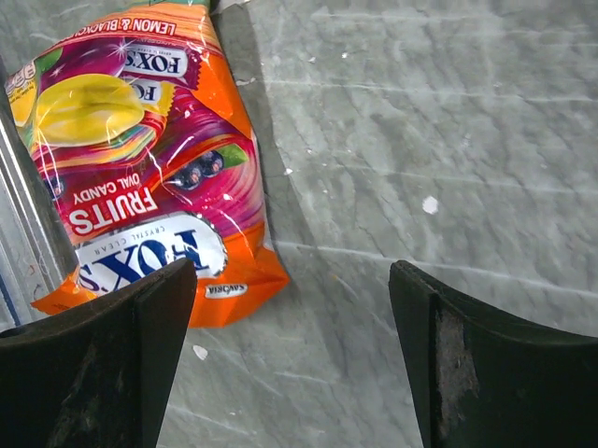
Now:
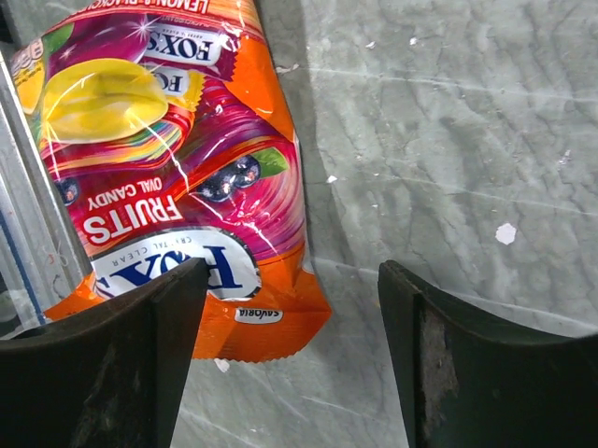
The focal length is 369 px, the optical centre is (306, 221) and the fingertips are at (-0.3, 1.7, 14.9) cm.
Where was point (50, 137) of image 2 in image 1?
[41, 141]
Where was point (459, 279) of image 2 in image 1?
[398, 247]
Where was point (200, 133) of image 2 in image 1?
[171, 133]
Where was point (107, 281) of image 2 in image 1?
[90, 268]
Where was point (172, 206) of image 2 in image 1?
[148, 197]
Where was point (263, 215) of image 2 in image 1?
[226, 198]
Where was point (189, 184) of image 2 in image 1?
[162, 175]
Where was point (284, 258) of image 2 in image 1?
[245, 234]
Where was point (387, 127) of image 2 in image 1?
[330, 125]
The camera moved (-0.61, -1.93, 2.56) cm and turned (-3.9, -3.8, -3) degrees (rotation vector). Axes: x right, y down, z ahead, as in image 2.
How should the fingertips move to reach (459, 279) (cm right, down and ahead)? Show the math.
Match in image 1: (398, 247)
Lens distortion: small
Without the rotation = (398, 247) rotated by (3.9, 3.8, 3) degrees = (423, 228)
Shift in y = 228 - 279 = -51 px
Pixels from centre = 228 - 221 = 7 px
Depth = (focal length · move down - pixels from centre · move ahead) / shift = (369 · (-1.93) - 7 · 2.56) / (-51) = (-712.17 - 17.92) / (-51) = -730.09 / (-51) = 14.3 cm
Right of the camera = (x - centre x) · depth / focal length = (459 - 306) · 14.3 / 369 = 5.9 cm
Down from the camera = (y - centre y) · depth / focal length = (279 - 221) · 14.3 / 369 = 2.2 cm
From the fingertips = (right, down, depth) - fingertips = (5.9, 2.2, 14.3) - (-0.3, 1.7, 14.9) = (6.2, 0.5, -0.6) cm
Between the fingers? no
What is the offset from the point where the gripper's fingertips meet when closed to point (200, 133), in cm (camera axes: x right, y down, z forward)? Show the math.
Match in image 1: (171, 133)
Lens distortion: small
Without the rotation = (171, 133) rotated by (3.9, 3.8, 3) degrees = (201, 102)
Shift in y = 102 - 133 = -31 px
Pixels from centre = 102 - 221 = -119 px
Depth = (focal length · move down - pixels from centre · move ahead) / shift = (369 · (-1.93) - (-119) · 2.56) / (-31) = (-712.17 - (-304.64)) / (-31) = -407.53 / (-31) = 13.1 cm
Right of the camera = (x - centre x) · depth / focal length = (200 - 306) · 13.1 / 369 = -3.8 cm
Down from the camera = (y - centre y) · depth / focal length = (133 - 221) · 13.1 / 369 = -3.1 cm
From the fingertips = (right, down, depth) - fingertips = (-3.8, -3.1, 13.1) - (-0.3, 1.7, 14.9) = (-3.5, -4.8, -1.8) cm
Between the fingers? no
